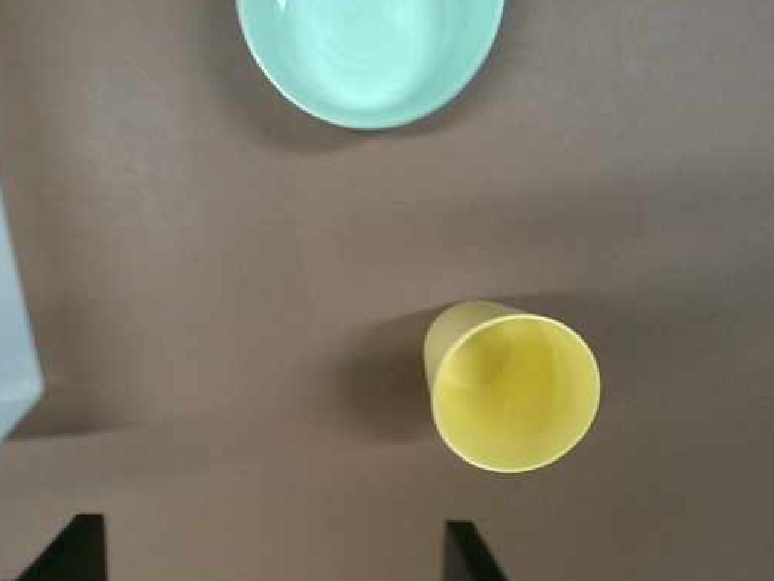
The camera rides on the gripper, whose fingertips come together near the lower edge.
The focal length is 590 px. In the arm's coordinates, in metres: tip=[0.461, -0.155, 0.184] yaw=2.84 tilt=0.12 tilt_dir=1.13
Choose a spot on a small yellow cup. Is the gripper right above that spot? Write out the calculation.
Small yellow cup: at (512, 377)
Going straight down, the gripper lands at: (300, 368)
Gap right in the picture ≈ 0.119 m
Gap up in the picture ≈ -0.003 m
Picture right, in the arm's axes = (cos(yaw), sin(yaw)) = (cos(2.84), sin(2.84)) = (-0.955, 0.297)
Picture up, in the arm's axes = (-sin(yaw), cos(yaw)) = (-0.297, -0.955)
Move = gap right * picture right + gap up * picture up = 0.119 * (-0.955, 0.297) + (-0.003) * (-0.297, -0.955) = (-0.113, 0.038) m
Target = tip + move = (0.461, -0.155) + (-0.113, 0.038) = (0.348, -0.117) m
Distance to move = sqrt((-0.113)^2 + 0.038^2) = 0.119 m
Lined up (within 0.02 m)? 0.119 >= 0.02, so no
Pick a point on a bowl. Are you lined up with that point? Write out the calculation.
Bowl: at (371, 41)
Going straight down, the gripper lands at: (300, 368)
Gap right in the picture ≈ 0.041 m
Gap up in the picture ≈ 0.175 m
Picture right, in the arm's axes = (cos(yaw), sin(yaw)) = (cos(2.84), sin(2.84)) = (-0.955, 0.297)
Picture up, in the arm's axes = (-sin(yaw), cos(yaw)) = (-0.297, -0.955)
Move = gap right * picture right + gap up * picture up = 0.041 * (-0.955, 0.297) + 0.175 * (-0.297, -0.955) = (-0.091, -0.155) m
Target = tip + move = (0.461, -0.155) + (-0.091, -0.155) = (0.370, -0.310) m
Distance to move = sqrt((-0.091)^2 + (-0.155)^2) = 0.180 m
Lined up (within 0.02 m)? 0.180 >= 0.02, so no
